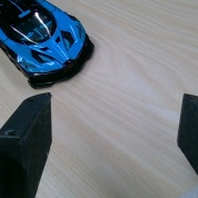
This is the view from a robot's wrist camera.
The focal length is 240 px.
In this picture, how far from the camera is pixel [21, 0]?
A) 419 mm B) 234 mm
B
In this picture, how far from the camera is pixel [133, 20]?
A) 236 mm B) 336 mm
A
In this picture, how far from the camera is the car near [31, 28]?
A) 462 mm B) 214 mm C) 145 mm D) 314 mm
B
